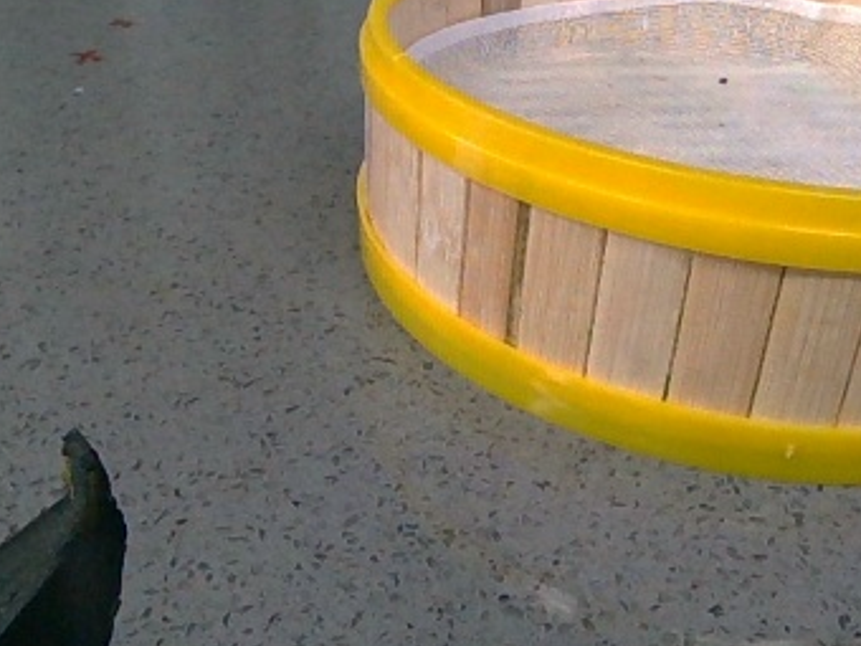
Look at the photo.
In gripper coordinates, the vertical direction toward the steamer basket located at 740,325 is down.
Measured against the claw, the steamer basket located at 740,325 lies right.
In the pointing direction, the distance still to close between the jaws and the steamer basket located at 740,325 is 3.7 in.
